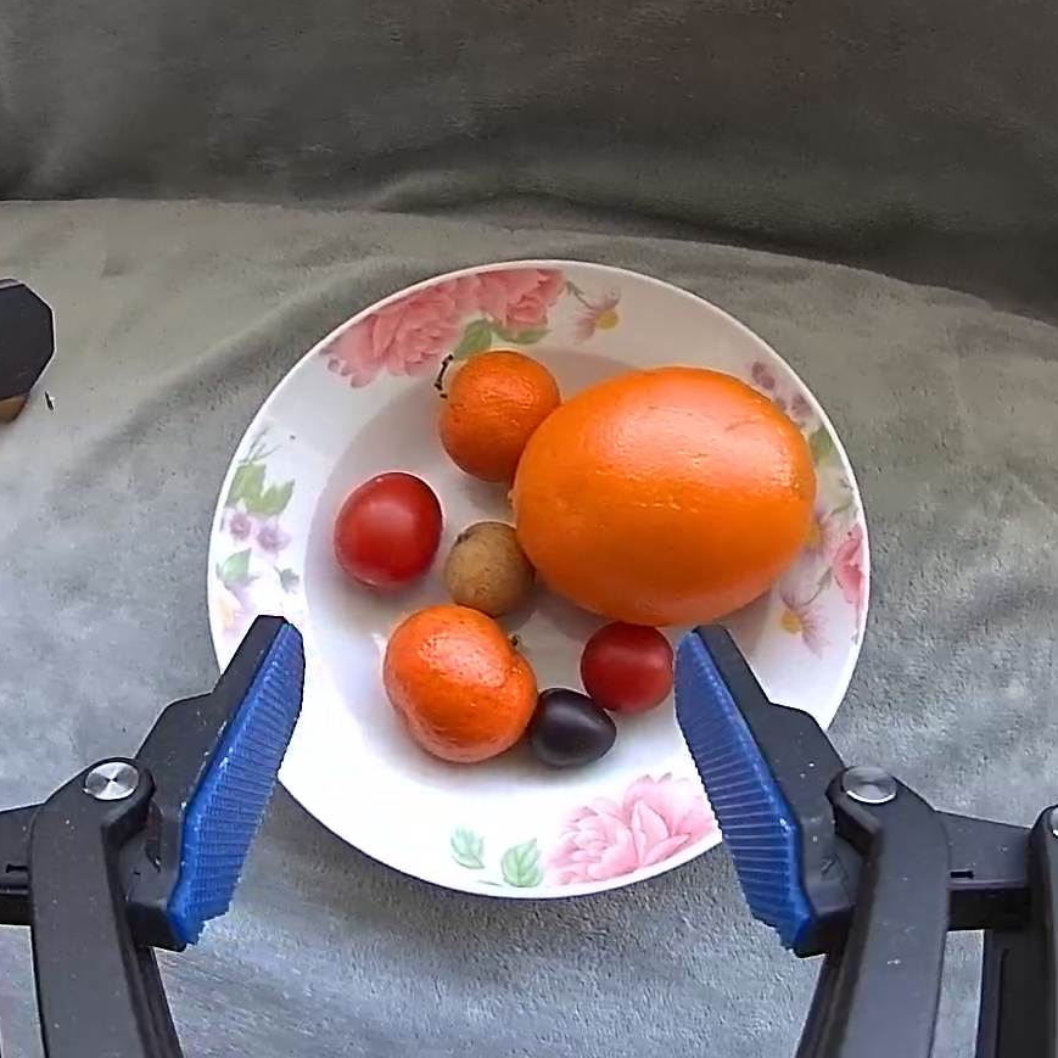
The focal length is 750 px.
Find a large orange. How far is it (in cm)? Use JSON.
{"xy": [664, 496], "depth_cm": 15.9}
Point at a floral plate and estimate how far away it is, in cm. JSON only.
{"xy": [509, 826], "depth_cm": 17.0}
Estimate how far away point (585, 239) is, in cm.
26.7
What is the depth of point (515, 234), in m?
0.27
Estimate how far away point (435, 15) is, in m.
0.22
